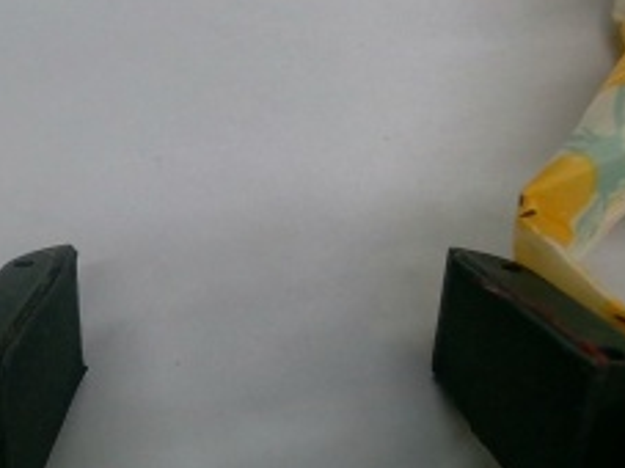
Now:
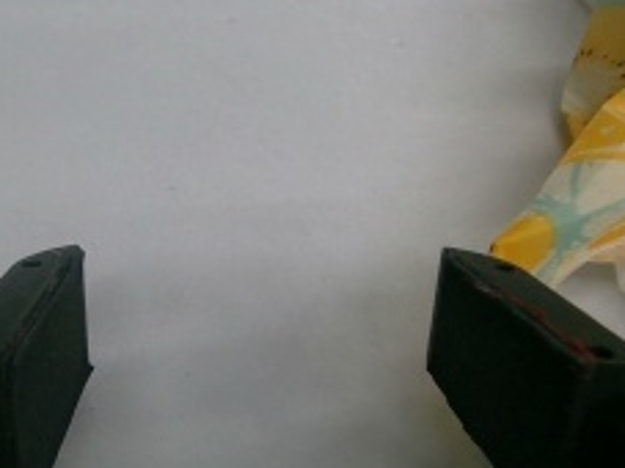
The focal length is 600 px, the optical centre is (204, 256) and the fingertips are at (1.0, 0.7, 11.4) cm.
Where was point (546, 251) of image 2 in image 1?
[587, 196]
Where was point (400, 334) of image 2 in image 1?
[417, 304]
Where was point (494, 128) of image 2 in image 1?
[529, 50]
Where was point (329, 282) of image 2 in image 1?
[334, 249]
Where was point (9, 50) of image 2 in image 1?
out of view
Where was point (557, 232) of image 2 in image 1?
[599, 173]
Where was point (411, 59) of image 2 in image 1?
out of view
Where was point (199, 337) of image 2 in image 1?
[192, 323]
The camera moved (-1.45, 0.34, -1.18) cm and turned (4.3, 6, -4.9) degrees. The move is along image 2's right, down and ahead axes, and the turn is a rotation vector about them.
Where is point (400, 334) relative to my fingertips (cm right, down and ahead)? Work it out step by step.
Same point in image 1: (417, 304)
Lens distortion: small
With the camera's turn undone = (417, 304) rotated by (-4.3, -6, 4.9) degrees = (344, 363)
Parallax in x = 344 - 400 = -56 px
Pixels from centre = 344 - 204 = 140 px
Depth = (focal length * move right - pixels from centre * move ahead) / parallax = (600 * (-1.45) - 140 * (-1.18)) / (-56) = (-870 - (-165.2)) / (-56) = -704.8 / (-56) = 12.6 cm
Right of the camera = (x - centre x) * depth / focal length = (400 - 204) * 12.6 / 600 = 4.1 cm
Down from the camera = (y - centre y) * depth / focal length = (334 - 256) * 12.6 / 600 = 1.6 cm
From the fingertips = (right, down, depth) - fingertips = (4.1, 1.6, 12.6) - (1.0, 0.7, 11.4) = (3.1, 0.9, 1.2) cm
Between the fingers? maybe
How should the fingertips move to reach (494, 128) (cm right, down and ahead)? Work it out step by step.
Same point in image 1: (529, 50)
Lens distortion: small
With the camera's turn undone = (529, 50) rotated by (-4.3, -6, 4.9) degrees = (459, 132)
Parallax in x = 459 - 494 = -35 px
Pixels from centre = 459 - 204 = 255 px
Depth = (focal length * move right - pixels from centre * move ahead) / parallax = (600 * (-1.45) - 255 * (-1.18)) / (-35) = (-870 - (-300.9)) / (-35) = -569.1 / (-35) = 16.3 cm
Right of the camera = (x - centre x) * depth / focal length = (494 - 204) * 16.3 / 600 = 7.9 cm
Down from the camera = (y - centre y) * depth / focal length = (128 - 256) * 16.3 / 600 = -3.5 cm
From the fingertips = (right, down, depth) - fingertips = (7.9, -3.5, 16.3) - (1.0, 0.7, 11.4) = (6.9, -4.2, 4.9) cm
Between the fingers? no
